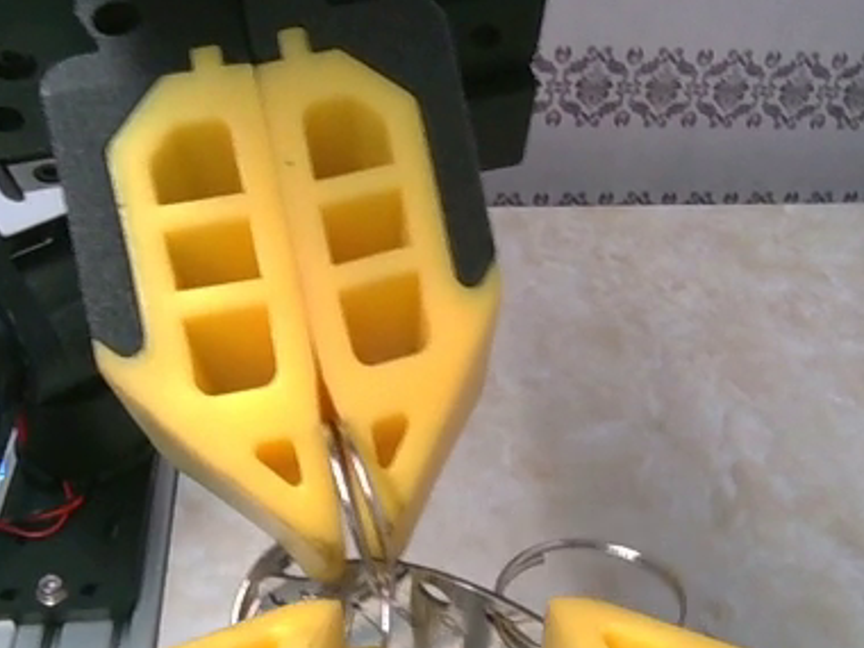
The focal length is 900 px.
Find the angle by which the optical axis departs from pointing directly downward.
51 degrees
